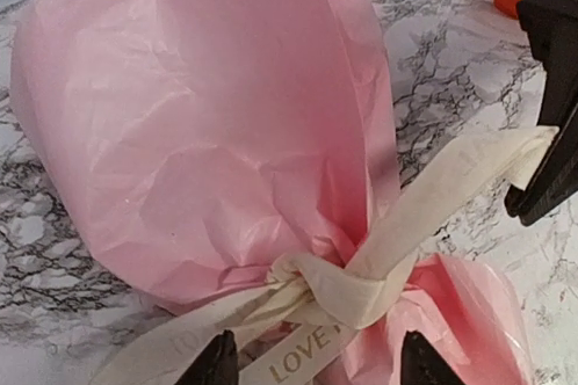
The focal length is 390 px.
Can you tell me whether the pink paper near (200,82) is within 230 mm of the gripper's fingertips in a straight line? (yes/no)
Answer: yes
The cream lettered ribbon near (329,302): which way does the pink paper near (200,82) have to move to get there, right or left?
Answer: right
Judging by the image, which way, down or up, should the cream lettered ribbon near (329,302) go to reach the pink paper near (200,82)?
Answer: up
